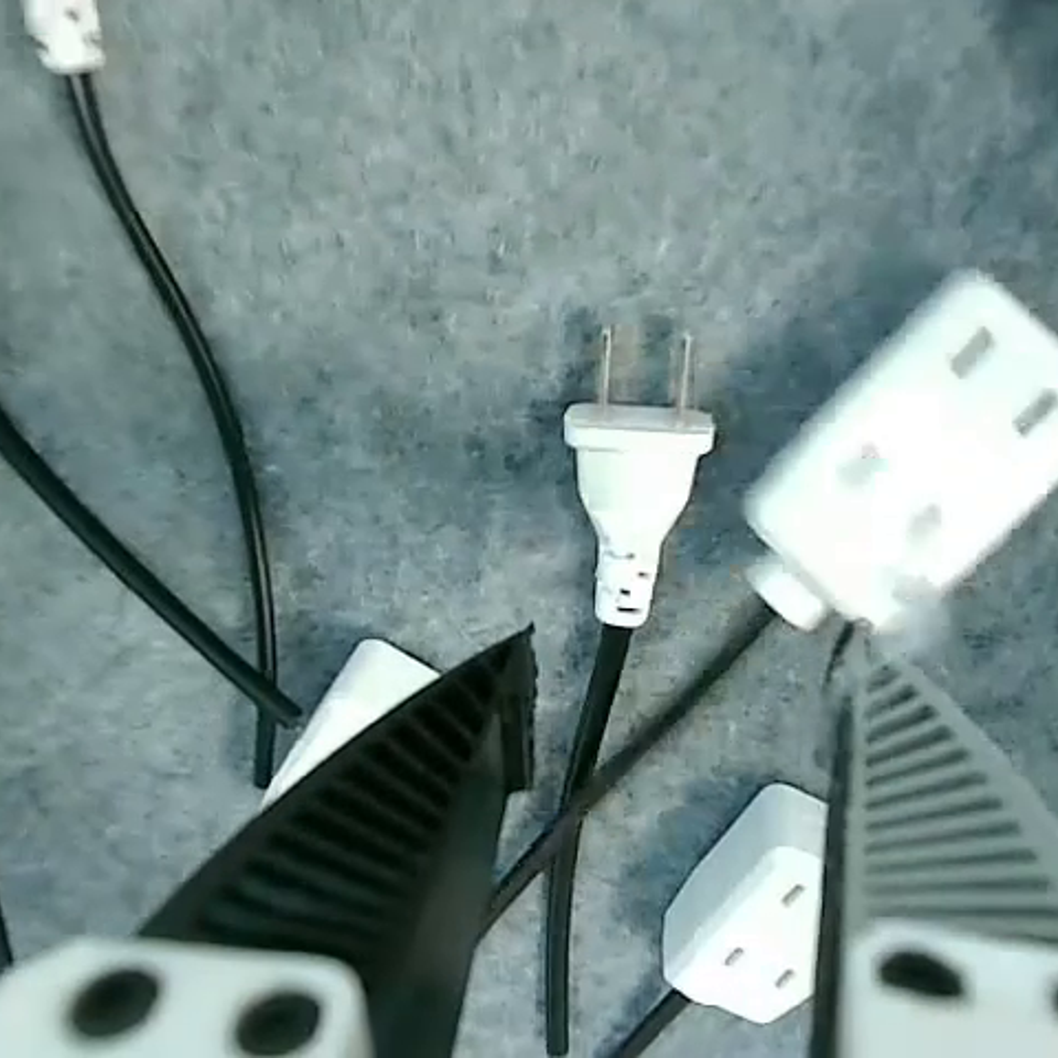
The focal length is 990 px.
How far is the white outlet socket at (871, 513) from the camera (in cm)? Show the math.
Physical size ≈ 6.2 cm
Edge pixels: (775, 610), (1051, 334)
Size in pixels = √((1051 - 775)² + (610 - 334)²) = 390 px
Distance from the camera = focal length × physical size / size in pixels = 990 × 6.2 / 390 = 15.7 cm
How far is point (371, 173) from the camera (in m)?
0.159
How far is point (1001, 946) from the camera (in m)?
0.077
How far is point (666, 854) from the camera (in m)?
0.212
